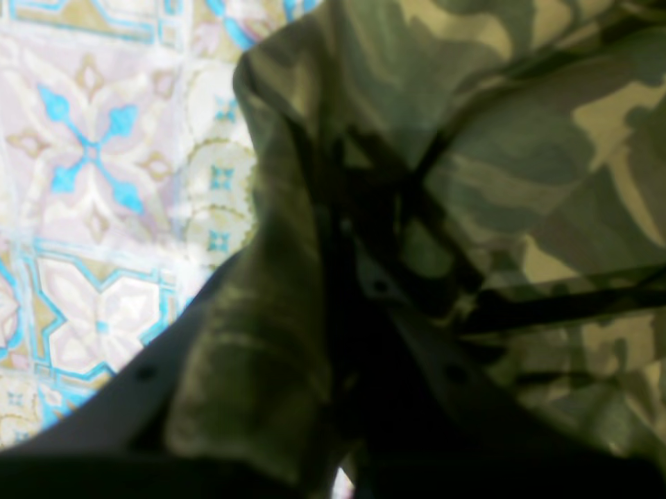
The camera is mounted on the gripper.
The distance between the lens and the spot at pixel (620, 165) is 5.0 in.
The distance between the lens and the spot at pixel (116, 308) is 6.9 in.
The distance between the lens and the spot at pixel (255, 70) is 4.8 in.
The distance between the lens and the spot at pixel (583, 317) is 5.5 in.
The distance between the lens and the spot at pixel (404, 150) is 5.2 in.
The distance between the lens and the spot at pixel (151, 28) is 5.5 in.
